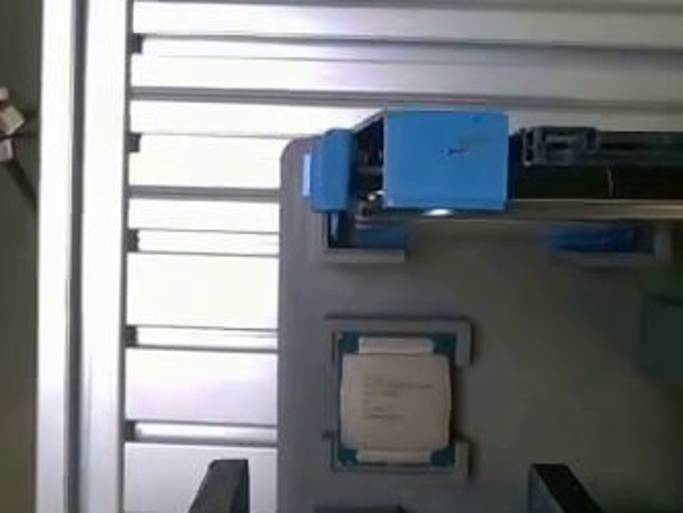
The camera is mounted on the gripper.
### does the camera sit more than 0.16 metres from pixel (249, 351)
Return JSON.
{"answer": true}

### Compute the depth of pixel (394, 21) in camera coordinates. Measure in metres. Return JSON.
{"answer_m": 0.33}

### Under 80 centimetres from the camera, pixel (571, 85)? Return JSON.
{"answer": true}

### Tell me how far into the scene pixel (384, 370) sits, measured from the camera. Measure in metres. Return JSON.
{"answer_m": 0.31}

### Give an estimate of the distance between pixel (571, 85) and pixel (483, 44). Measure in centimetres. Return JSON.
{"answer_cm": 4}

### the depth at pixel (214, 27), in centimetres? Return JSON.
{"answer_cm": 33}

